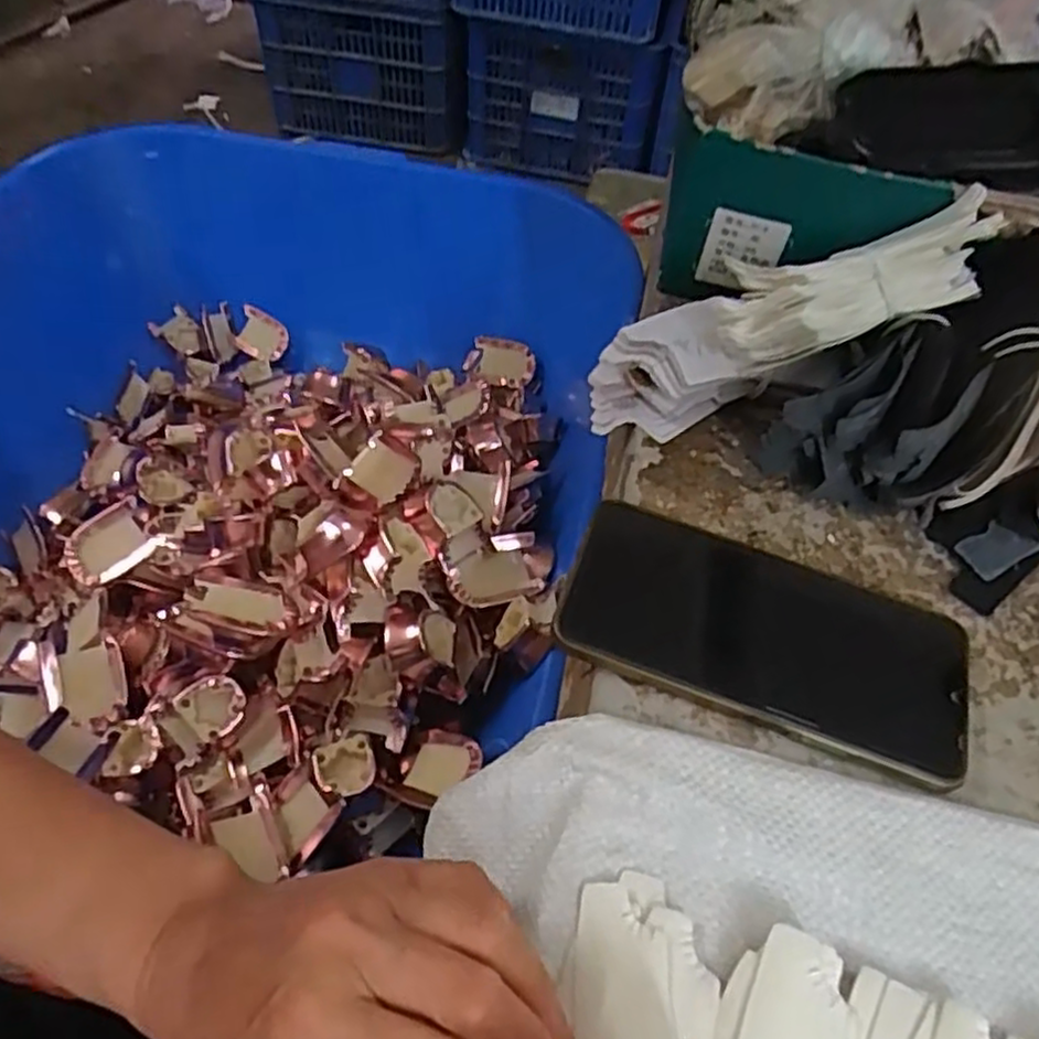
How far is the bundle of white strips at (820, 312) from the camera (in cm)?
38.3
